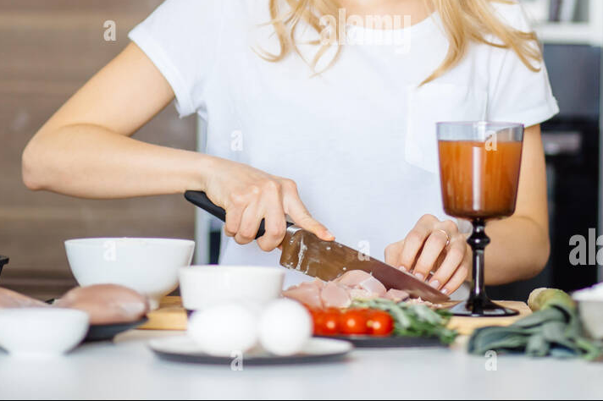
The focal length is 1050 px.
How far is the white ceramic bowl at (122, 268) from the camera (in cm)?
118.2
